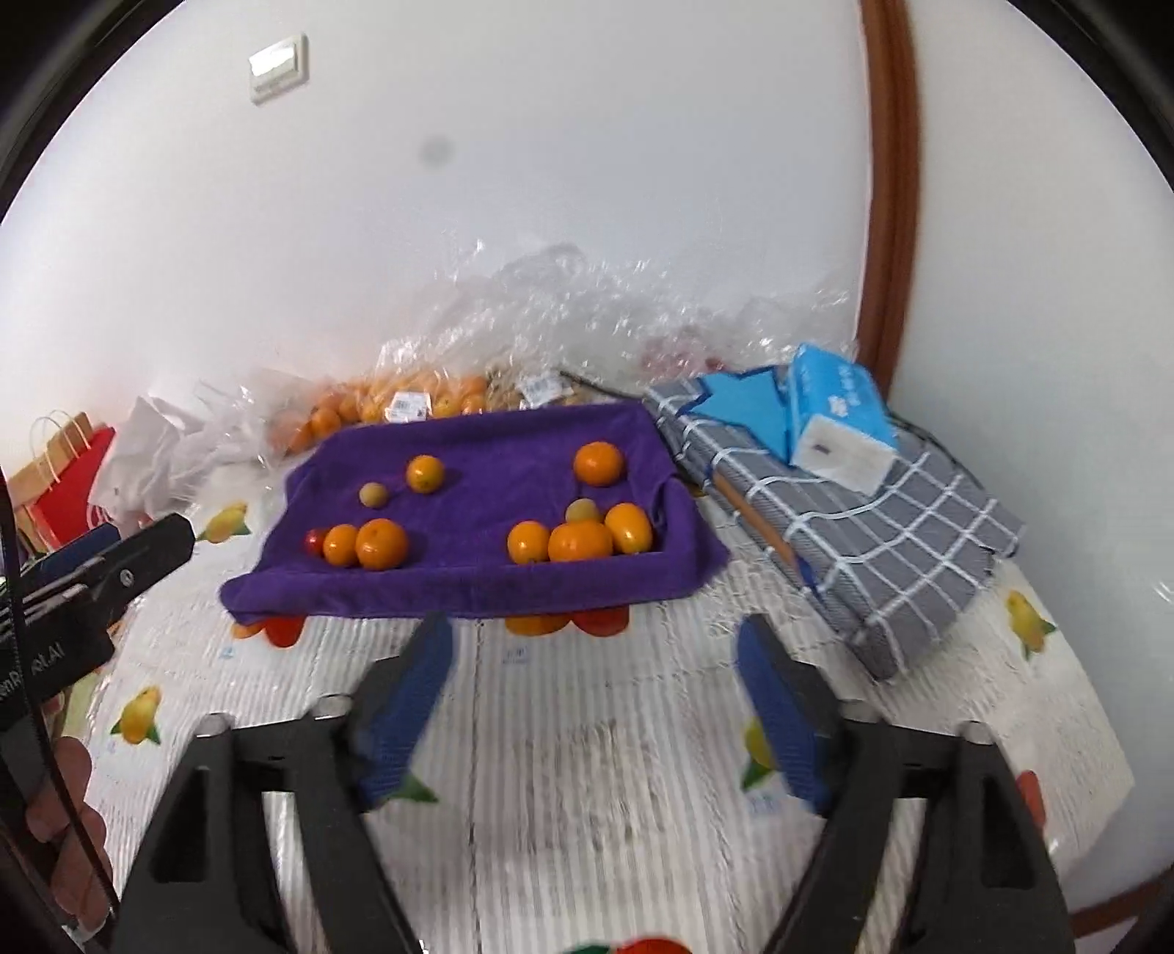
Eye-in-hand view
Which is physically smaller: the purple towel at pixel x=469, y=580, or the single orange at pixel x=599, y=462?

The single orange.

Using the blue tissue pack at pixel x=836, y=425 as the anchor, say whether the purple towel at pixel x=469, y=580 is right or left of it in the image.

Left.

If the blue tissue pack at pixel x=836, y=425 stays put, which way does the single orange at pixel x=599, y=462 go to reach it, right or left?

Right.

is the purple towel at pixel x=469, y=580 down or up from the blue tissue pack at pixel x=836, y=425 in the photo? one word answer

Down.

